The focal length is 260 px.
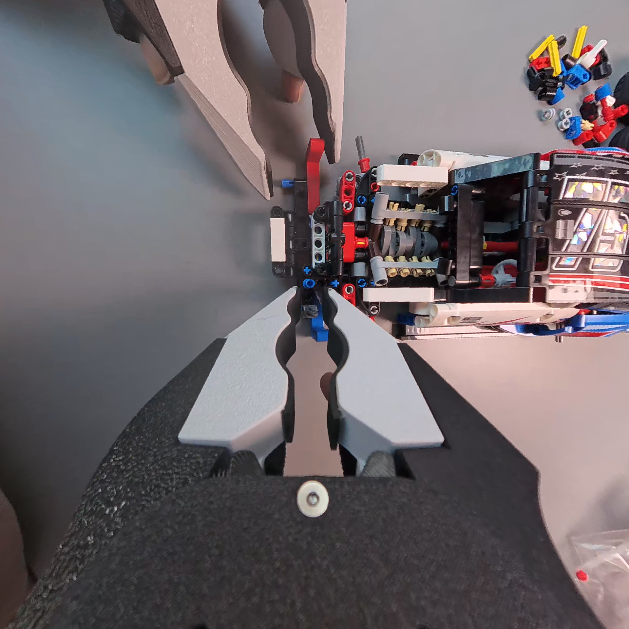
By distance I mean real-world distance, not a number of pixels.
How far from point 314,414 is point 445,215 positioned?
150 millimetres

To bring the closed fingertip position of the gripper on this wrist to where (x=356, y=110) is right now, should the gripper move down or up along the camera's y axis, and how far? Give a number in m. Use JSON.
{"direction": "up", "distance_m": 0.122}

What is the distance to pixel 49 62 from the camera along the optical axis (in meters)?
0.145

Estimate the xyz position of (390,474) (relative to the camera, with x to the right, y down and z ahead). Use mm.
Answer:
(16, 35, 57)

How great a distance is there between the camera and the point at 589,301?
0.133 m

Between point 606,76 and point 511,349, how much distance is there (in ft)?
0.750

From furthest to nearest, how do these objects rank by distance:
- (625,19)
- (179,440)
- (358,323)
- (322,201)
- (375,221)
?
(625,19) → (322,201) → (375,221) → (358,323) → (179,440)

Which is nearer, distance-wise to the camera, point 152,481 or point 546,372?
point 152,481

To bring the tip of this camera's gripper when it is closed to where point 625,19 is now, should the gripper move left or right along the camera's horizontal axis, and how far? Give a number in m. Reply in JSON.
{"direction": "right", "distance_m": 0.245}

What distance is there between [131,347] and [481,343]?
0.809 feet

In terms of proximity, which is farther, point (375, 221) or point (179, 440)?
point (375, 221)

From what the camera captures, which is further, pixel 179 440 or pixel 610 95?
pixel 610 95

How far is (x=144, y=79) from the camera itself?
15.4 centimetres

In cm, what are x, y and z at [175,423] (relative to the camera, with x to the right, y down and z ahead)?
(-3.5, 2.8, 6.7)

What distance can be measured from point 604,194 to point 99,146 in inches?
10.69

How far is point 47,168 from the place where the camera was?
0.148m

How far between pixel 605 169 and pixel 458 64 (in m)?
0.127

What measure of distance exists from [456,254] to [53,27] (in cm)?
25.2

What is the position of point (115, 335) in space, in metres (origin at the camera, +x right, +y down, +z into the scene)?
(-0.121, 0.013, 0.160)

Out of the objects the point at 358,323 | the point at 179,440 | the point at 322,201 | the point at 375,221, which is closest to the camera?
the point at 179,440

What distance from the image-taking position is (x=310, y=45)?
119 mm

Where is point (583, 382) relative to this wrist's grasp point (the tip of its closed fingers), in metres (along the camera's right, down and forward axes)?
(0.230, 0.073, 0.073)

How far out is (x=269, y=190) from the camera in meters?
0.149

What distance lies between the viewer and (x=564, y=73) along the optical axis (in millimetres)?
196

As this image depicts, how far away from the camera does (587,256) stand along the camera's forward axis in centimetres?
13.1

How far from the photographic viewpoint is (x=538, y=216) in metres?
0.128

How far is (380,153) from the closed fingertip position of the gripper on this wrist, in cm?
11.0
